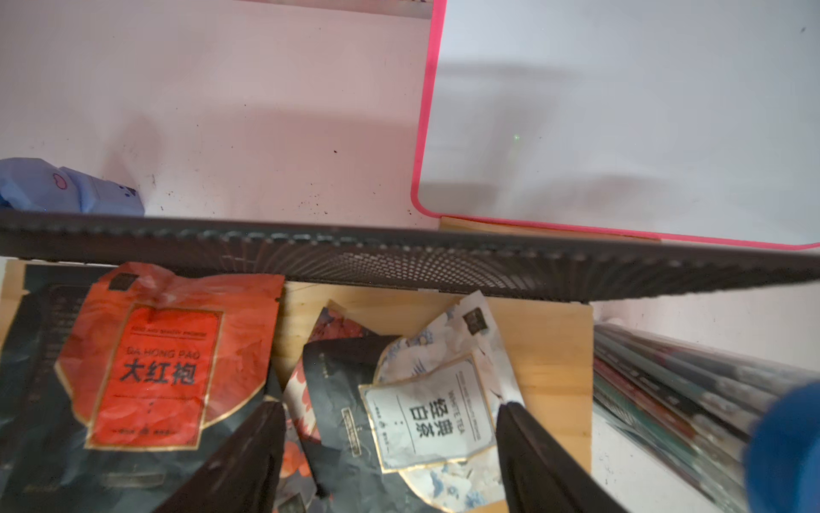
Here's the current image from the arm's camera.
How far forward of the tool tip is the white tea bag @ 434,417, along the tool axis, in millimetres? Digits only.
13
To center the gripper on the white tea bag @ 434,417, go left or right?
right
